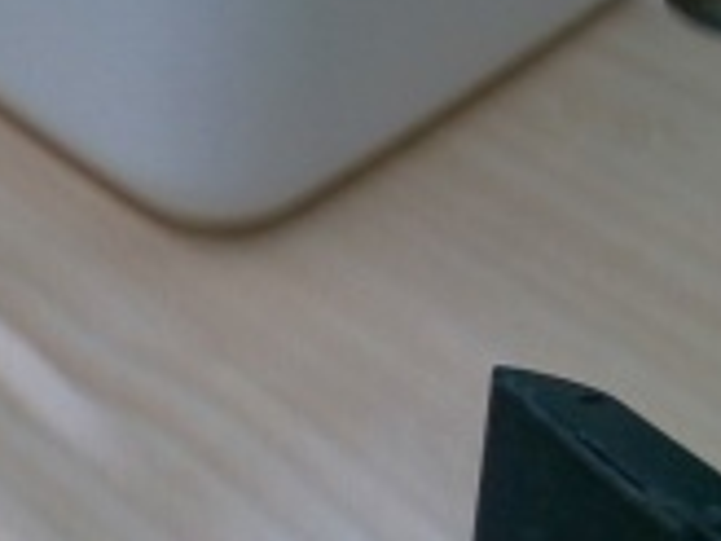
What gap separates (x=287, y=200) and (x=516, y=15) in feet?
0.331

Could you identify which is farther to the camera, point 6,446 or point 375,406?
point 375,406

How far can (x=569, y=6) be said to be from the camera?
1.111 ft

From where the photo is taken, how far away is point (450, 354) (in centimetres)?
24.2

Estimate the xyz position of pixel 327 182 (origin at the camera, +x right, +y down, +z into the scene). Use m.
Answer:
(-0.010, -0.023, 0.267)

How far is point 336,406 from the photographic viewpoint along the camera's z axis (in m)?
0.223

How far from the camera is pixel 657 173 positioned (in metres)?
0.309

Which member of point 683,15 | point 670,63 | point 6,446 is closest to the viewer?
point 6,446

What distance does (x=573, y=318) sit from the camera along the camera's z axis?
258 millimetres

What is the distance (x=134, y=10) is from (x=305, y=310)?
83 mm

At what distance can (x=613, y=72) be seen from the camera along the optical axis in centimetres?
34.7

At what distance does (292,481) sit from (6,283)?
0.090 m

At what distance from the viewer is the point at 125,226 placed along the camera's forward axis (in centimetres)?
25.6

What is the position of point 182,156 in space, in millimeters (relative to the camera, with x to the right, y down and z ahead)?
(-43, -28, 231)

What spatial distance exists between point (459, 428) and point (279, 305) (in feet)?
0.176

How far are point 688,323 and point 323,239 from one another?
0.094m

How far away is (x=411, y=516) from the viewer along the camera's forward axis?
20.5cm

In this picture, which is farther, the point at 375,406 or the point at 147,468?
the point at 375,406

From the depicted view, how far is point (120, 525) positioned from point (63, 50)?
0.387 ft

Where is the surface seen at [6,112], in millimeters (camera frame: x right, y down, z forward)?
(-108, -49, 284)

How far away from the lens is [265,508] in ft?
0.656

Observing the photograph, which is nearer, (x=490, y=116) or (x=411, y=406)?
(x=411, y=406)

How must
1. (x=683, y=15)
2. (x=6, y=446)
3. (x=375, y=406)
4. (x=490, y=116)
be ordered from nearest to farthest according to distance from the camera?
1. (x=6, y=446)
2. (x=375, y=406)
3. (x=490, y=116)
4. (x=683, y=15)
